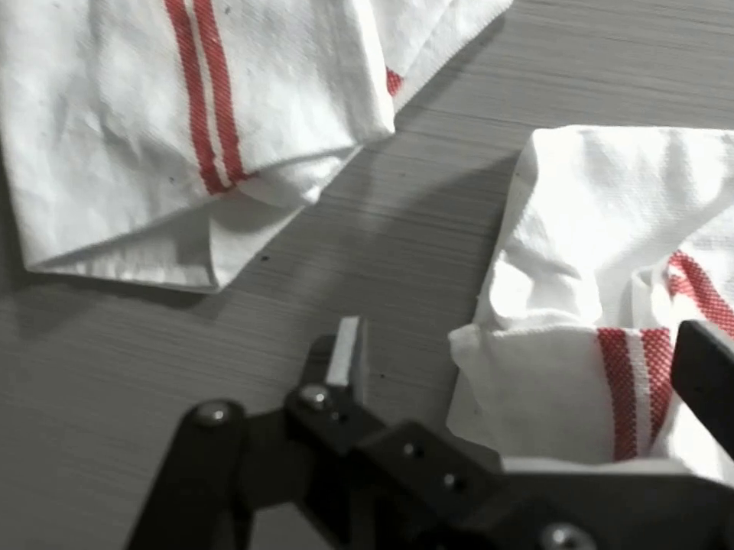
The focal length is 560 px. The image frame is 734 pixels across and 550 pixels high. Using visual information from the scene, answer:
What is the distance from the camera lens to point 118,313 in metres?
0.321

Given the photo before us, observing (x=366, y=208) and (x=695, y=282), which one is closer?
(x=695, y=282)

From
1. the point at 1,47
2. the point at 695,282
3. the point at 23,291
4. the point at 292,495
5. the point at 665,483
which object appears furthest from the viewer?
the point at 23,291

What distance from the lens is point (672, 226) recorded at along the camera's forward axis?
0.758 ft

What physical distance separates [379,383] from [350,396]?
0.547ft

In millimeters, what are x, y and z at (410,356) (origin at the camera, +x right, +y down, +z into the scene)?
(22, 41, 279)

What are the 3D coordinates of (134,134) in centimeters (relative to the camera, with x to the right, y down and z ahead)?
(-11.1, -6.8, 28.1)

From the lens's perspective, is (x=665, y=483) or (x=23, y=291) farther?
(x=23, y=291)

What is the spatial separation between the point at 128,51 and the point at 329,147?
12.0 centimetres

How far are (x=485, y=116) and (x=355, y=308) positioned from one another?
0.113 meters

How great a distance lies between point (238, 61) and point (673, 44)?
0.192 m

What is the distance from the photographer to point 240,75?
26.3 centimetres

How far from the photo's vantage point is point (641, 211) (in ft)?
0.775

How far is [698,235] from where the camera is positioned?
215 mm

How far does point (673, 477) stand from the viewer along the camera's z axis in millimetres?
91

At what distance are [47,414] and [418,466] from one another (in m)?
0.320

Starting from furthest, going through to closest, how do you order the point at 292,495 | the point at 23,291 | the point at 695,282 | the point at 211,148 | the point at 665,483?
1. the point at 23,291
2. the point at 211,148
3. the point at 695,282
4. the point at 292,495
5. the point at 665,483

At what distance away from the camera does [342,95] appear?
24.5cm

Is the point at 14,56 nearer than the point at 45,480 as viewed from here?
Yes

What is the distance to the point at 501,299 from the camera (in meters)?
0.218

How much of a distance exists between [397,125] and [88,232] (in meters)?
0.165

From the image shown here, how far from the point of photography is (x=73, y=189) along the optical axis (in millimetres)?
296

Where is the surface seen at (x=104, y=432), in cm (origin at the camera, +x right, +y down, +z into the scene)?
(-14.8, 9.0, 33.1)
